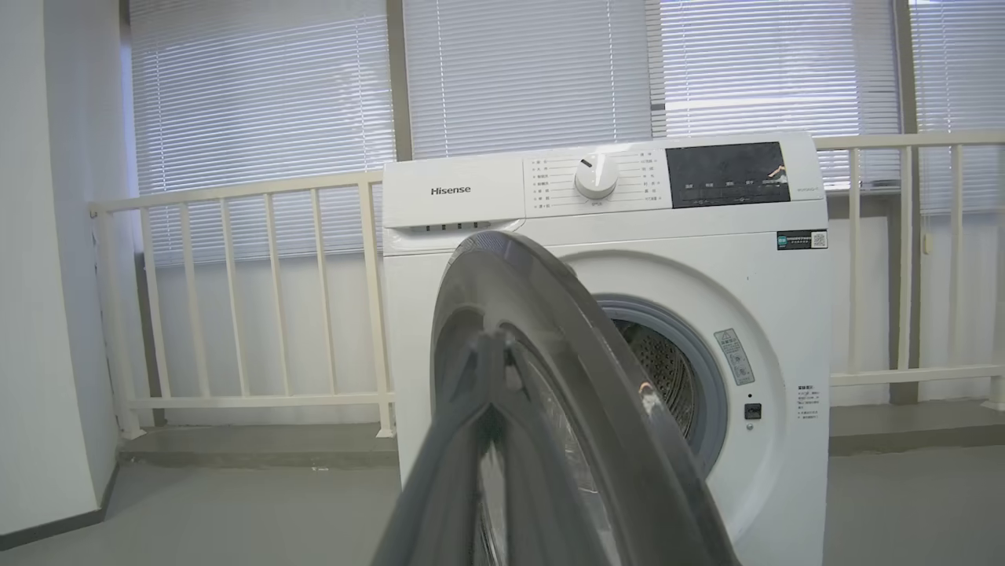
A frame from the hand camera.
I'd like to know the width of the dial.
=> 5.3 cm
In this picture, how far from the camera is the dial?
=> 48.7 cm
